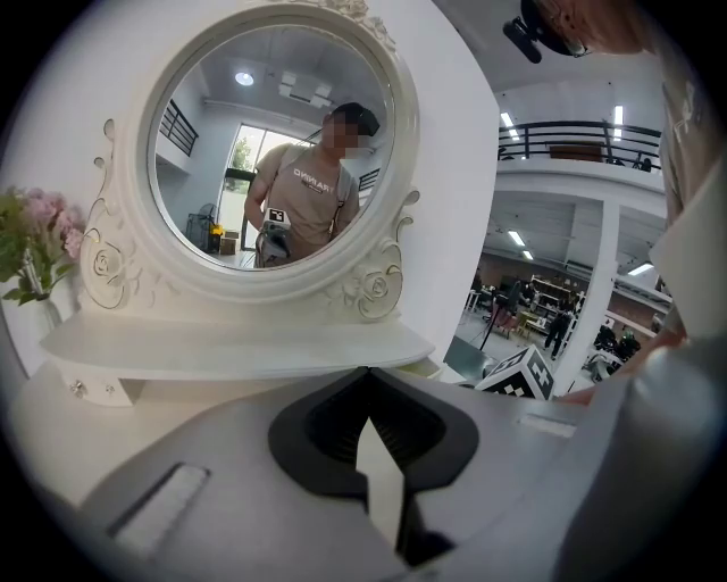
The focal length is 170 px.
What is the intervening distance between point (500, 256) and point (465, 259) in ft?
16.29

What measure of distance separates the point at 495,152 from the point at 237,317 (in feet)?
3.81

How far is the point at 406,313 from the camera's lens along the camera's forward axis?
0.51 m

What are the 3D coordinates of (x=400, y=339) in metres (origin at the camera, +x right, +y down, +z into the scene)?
(0.074, 0.114, 0.362)

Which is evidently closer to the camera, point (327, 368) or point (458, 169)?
point (327, 368)

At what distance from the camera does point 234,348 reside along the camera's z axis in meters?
0.21

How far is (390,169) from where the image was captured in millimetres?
299

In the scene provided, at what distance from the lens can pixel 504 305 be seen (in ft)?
8.52

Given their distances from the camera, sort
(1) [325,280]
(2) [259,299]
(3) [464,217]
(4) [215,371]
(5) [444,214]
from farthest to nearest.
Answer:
(3) [464,217] > (5) [444,214] > (1) [325,280] > (2) [259,299] > (4) [215,371]

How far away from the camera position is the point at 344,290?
33.7 cm

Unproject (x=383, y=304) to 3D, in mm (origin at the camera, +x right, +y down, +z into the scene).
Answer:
(39, 39, 392)

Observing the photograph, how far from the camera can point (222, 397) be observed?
0.616ft

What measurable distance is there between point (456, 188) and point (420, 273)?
0.30 metres

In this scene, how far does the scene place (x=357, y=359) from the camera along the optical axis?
0.872 ft

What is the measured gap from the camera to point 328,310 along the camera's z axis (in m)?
0.34

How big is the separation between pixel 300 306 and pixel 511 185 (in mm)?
3068

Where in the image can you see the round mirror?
[278,149]

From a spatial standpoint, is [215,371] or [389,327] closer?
[215,371]
